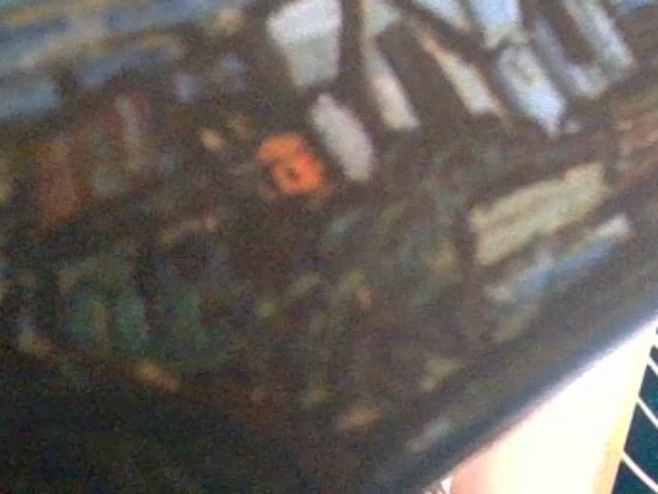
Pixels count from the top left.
- How much distance separates the camera from the spot at <609, 431> (cm)? Tell me briefly.
- Around 60.5 cm.
- please estimate depth for the spot at <555, 460>
[cm] Tell me briefly.
- Around 62.6 cm.
- depth of the spot at <603, 458>
[cm] Tell me briefly.
- It's 60.7 cm away.
- depth from camera for the spot at <620, 414>
[cm] Tell me briefly.
- Roughly 60.1 cm.
- Please compute the straight-line distance between the spot at <555, 460> and the spot at <603, 458>. [cm] Tell me briefly.
- I get 3.8 cm.
